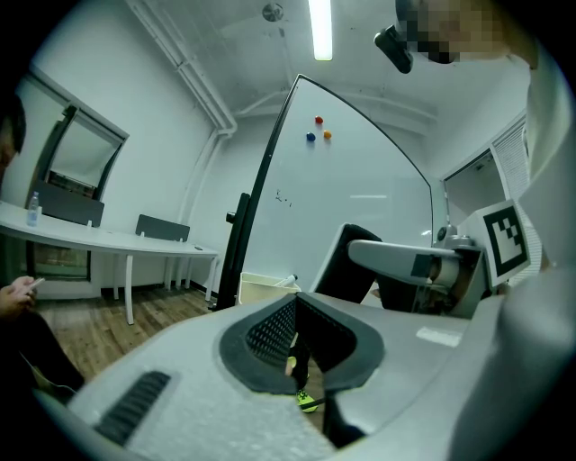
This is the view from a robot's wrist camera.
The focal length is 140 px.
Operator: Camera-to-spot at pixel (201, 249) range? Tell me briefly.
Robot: It's about 1.74 m away.
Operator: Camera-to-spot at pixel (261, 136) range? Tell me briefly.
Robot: It's about 2.06 m away.
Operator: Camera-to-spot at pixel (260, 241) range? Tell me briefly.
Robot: It's about 0.30 m away.
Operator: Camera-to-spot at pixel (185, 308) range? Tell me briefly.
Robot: It's about 1.34 m away.
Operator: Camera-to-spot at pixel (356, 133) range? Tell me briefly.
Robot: It's about 0.44 m away.
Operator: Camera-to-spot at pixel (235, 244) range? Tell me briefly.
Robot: It's about 0.27 m away.
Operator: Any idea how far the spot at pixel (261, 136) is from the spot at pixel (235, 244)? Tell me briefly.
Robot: Around 2.46 m, point to point.
